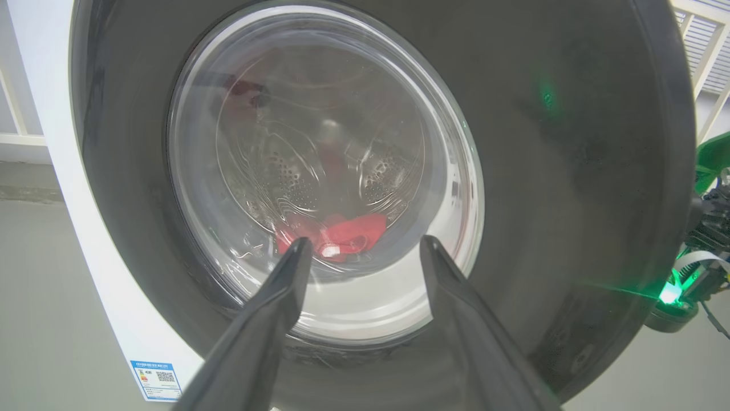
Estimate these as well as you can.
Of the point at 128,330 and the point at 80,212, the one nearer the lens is the point at 80,212.
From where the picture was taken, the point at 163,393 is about 47.8 cm away.
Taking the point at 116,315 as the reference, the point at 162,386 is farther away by 8.9 cm.
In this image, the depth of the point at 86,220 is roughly 30.4 cm.
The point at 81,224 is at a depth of 30.6 cm.
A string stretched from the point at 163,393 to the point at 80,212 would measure 36.8 cm.
